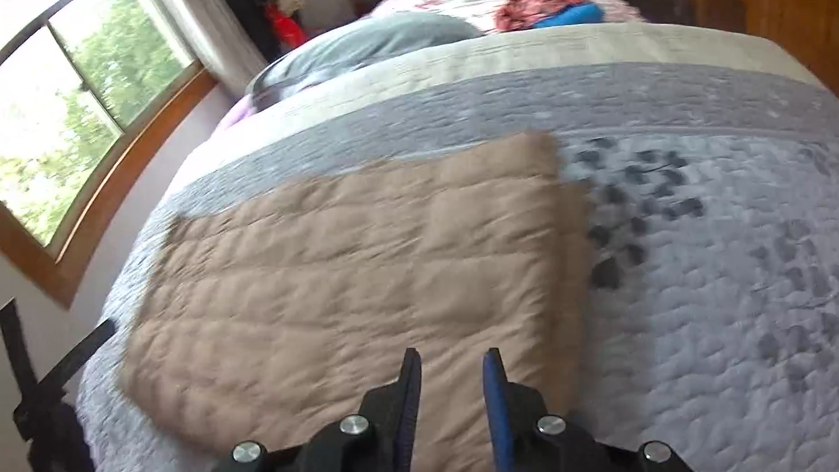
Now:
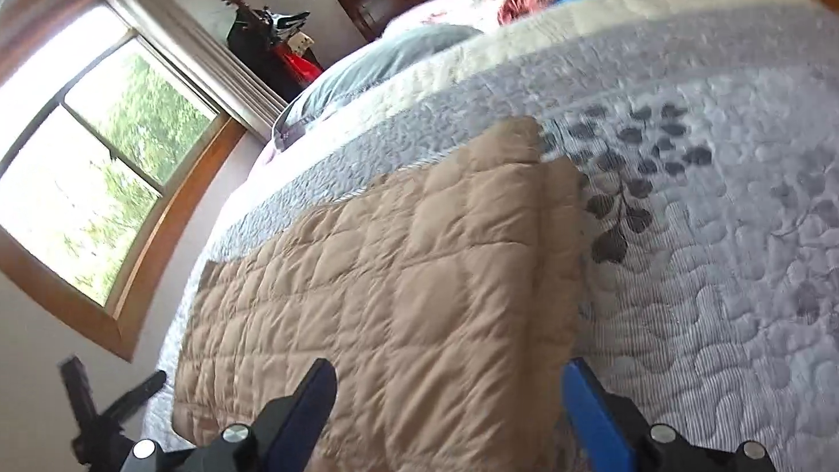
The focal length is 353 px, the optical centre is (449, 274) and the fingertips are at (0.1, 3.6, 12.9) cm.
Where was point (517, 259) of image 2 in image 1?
[546, 272]
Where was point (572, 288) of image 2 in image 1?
[578, 309]
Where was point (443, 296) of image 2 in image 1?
[471, 294]
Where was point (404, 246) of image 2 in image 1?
[423, 237]
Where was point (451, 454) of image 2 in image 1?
[474, 443]
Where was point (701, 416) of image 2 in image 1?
[675, 433]
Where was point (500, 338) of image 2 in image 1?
[526, 341]
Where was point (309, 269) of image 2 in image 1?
[304, 240]
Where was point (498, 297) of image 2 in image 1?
[529, 306]
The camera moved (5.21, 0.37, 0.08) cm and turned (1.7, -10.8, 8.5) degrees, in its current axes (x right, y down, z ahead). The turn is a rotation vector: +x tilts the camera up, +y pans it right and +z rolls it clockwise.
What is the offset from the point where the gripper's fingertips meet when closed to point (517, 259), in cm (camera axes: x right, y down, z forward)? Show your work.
Same point in image 1: (546, 272)
Lens distortion: small
Without the rotation = (546, 272) rotated by (-1.7, 10.8, -8.5) degrees = (621, 262)
Shift in x = 621 − 517 = 104 px
Pixels from centre = 621 − 449 = 172 px
Depth = (focal length × move right − pixels from centre × move ahead) ÷ shift = (353 × 5.21 − 172 × 0.08) ÷ 104 = (1839.13 − 13.76) ÷ 104 = 1825.37 ÷ 104 = 17.6 cm
Right of the camera = (x − centre x) × depth ÷ focal length = (517 − 449) × 17.6 ÷ 353 = 3.4 cm
Down from the camera = (y − centre y) × depth ÷ focal length = (259 − 274) × 17.6 ÷ 353 = -0.7 cm
From the fingertips = (right, down, depth) − fingertips = (3.4, -0.7, 17.6) − (0.1, 3.6, 12.9) = (3.3, -4.3, 4.7) cm
Would closing now pinch that exact spot? no
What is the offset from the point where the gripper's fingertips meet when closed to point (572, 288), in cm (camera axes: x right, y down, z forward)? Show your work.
Same point in image 1: (578, 309)
Lens distortion: small
Without the rotation = (578, 309) rotated by (-1.7, 10.8, -8.5) degrees = (665, 297)
Shift in x = 665 − 572 = 93 px
Pixels from centre = 665 − 449 = 216 px
Depth = (focal length × move right − pixels from centre × move ahead) ÷ shift = (353 × 5.21 − 216 × 0.08) ÷ 93 = (1839.13 − 17.28) ÷ 93 = 1821.85 ÷ 93 = 19.6 cm
Right of the camera ≈ 7.1 cm
Down from the camera ≈ 0.8 cm
From the fingertips = (right, down, depth) − fingertips = (7.1, 0.8, 19.6) − (0.1, 3.6, 12.9) = (7.0, -2.8, 6.7) cm
Would closing now pinch that exact spot? no
